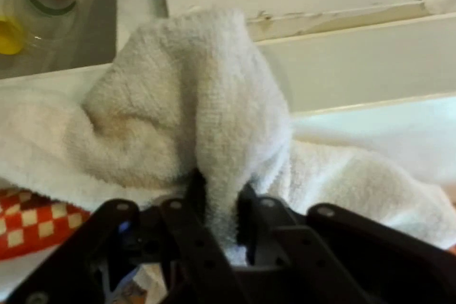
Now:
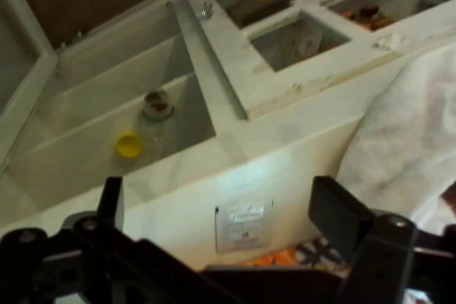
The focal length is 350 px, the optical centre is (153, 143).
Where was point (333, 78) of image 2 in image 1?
[324, 19]
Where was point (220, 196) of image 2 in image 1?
hidden
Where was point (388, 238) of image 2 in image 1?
on the gripper
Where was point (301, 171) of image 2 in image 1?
hidden
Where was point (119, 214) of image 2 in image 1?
on the gripper
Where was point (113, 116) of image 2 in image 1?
out of view
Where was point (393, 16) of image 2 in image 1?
out of view
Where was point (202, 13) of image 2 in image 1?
out of view
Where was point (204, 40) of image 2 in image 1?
out of view
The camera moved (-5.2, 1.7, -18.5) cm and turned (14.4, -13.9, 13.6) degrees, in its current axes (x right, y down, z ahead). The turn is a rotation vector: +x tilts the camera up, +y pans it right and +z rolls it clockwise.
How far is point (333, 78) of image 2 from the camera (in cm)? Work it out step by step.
Same point in image 1: (324, 19)
Lens distortion: small
With the camera's turn undone = (324, 19) rotated by (-14.4, 13.9, -13.6) degrees = (398, 51)
Parallax in x = 398 − 333 = 65 px
Pixels from centre = 398 − 153 = 245 px
Depth = (focal length × move right − pixels from centre × move ahead) ÷ parallax = (350 × (-5.2) − 245 × (-18.5)) ÷ 65 = (-1820 − (-4532.5)) ÷ 65 = 2712.5 ÷ 65 = 41.7 cm
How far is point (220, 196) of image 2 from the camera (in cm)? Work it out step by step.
Same point in image 1: hidden, so can't triangulate
Depth ≈ 36.7 cm
